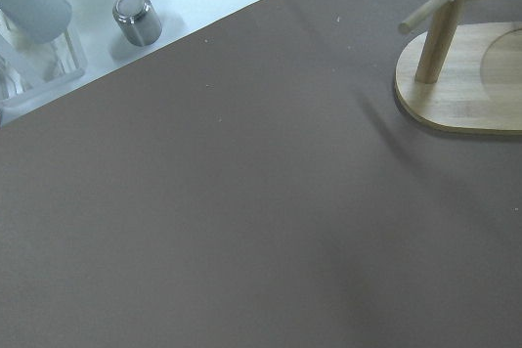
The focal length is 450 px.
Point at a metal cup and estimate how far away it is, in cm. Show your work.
Pixel: (135, 17)
Endpoints: (120, 28), (155, 10)
Size in the image = √((155 − 120)² + (28 − 10)²) = 39 px
True size ≈ 5.6 cm
Distance from the camera = focal length × true size / size in the image = 450 × 5.6 / 39 = 64.6 cm
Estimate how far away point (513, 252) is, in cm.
44.2
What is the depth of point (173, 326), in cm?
45.1
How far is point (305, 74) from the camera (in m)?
0.524
